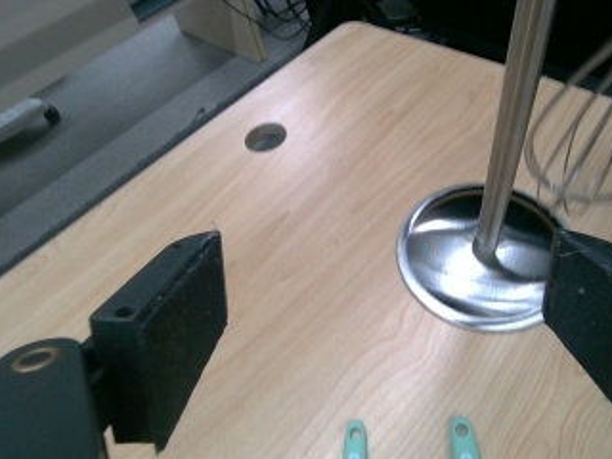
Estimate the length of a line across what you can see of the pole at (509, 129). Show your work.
Physical span: about 1.7 cm
Edge pixels: (495, 127), (525, 133)
Span in the image = sqrt((525 - 495)^2 + (133 - 127)^2) = 31 px
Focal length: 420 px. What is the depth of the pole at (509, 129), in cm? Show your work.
Distance = focal length * physical span / span in the image = 420 * 1.7 / 31 = 23.0 cm
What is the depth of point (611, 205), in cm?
35.8
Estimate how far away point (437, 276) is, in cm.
33.7
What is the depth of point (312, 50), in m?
0.569
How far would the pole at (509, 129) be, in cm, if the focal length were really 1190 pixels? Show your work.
Distance = focal length * physical span / span in the image = 1190 * 1.7 / 31 = 65.3 cm
